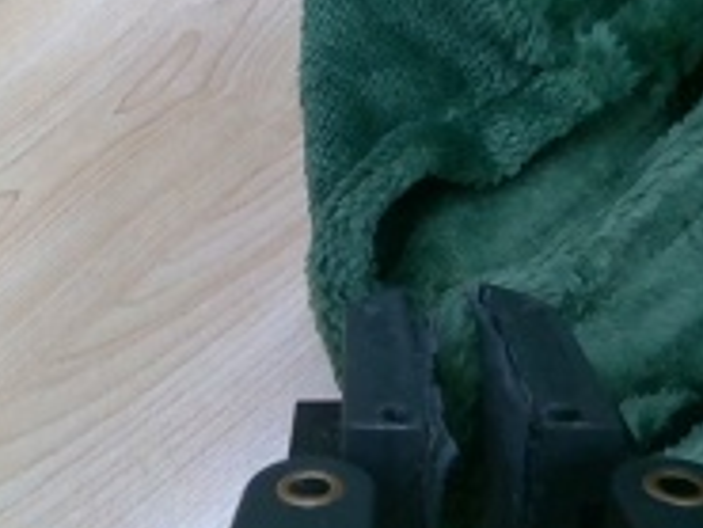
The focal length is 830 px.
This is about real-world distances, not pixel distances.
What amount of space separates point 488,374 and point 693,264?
31 millimetres

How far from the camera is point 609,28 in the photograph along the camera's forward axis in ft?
0.33

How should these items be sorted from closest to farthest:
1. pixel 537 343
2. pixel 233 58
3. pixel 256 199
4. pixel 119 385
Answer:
pixel 537 343 < pixel 119 385 < pixel 256 199 < pixel 233 58

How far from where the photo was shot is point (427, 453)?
0.08 metres

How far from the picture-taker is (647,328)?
0.10 metres

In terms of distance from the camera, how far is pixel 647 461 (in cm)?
7.3

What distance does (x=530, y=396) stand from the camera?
77 mm

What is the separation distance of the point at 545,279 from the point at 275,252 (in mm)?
142

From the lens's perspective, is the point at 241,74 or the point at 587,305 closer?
the point at 587,305

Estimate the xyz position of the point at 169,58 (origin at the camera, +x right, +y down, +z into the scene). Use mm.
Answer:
(-57, -63, 261)

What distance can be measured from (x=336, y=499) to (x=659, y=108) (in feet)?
0.24

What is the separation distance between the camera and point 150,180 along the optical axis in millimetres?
243

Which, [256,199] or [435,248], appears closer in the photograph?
[435,248]

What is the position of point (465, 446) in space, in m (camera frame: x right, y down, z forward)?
(0.013, 0.021, 0.094)

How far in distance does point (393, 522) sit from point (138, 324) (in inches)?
6.31

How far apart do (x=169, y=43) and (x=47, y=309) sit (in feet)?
0.30

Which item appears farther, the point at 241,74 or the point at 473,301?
the point at 241,74

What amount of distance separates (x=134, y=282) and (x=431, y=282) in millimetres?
148

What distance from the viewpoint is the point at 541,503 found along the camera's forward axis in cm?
7.6

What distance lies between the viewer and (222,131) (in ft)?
0.82

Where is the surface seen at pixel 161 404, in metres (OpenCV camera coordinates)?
(-0.050, 0.037, 0.215)

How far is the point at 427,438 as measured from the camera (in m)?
0.08

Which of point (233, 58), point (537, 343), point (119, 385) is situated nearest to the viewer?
point (537, 343)
